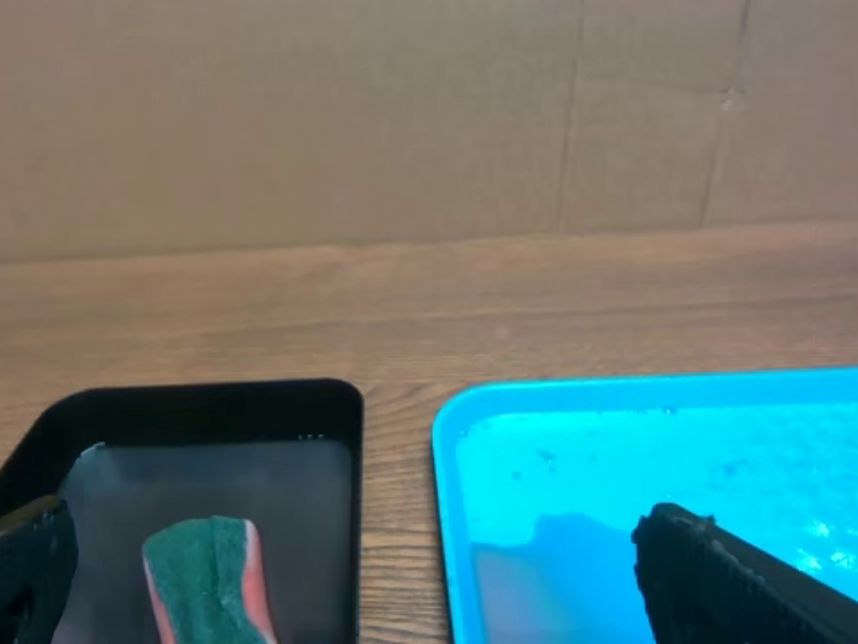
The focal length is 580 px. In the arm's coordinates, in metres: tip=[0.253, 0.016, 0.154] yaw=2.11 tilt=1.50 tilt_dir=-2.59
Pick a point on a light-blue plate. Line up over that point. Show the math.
Light-blue plate: at (787, 449)
Where the gripper would land: below the picture
Gap right in the picture ≈ 0.228 m
Gap up in the picture ≈ 0.176 m
Picture right, in the arm's axes = (cos(yaw), sin(yaw)) = (cos(2.11), sin(2.11)) = (-0.513, 0.858)
Picture up, in the arm's axes = (-sin(yaw), cos(yaw)) = (-0.858, -0.513)
Move = gap right × picture right + gap up × picture up = 0.228 × (-0.513, 0.858) + 0.176 × (-0.858, -0.513) = (-0.268, 0.105) m
Target = tip + move = (0.253, 0.016) + (-0.268, 0.105) = (-0.015, 0.121) m
Length of the move = √((-0.268)² + 0.105²) = 0.288 m
Lined up before moving (within 0.02 m)? 0.288 ≥ 0.02, so no
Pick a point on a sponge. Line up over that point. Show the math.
Sponge: at (202, 553)
Where the gripper would land: below the picture
Gap right in the picture ≈ -0.078 m
Gap up in the picture ≈ 0.104 m
Picture right, in the arm's axes = (cos(yaw), sin(yaw)) = (cos(2.11), sin(2.11)) = (-0.513, 0.858)
Picture up, in the arm's axes = (-sin(yaw), cos(yaw)) = (-0.858, -0.513)
Move = gap right × picture right + gap up × picture up = -0.078 × (-0.513, 0.858) + 0.104 × (-0.858, -0.513) = (-0.049, -0.120) m
Target = tip + move = (0.253, 0.016) + (-0.049, -0.120) = (0.204, -0.104) m
Length of the move = √((-0.049)² + (-0.120)²) = 0.130 m
Lined up before moving (within 0.02 m)? 0.130 ≥ 0.02, so no
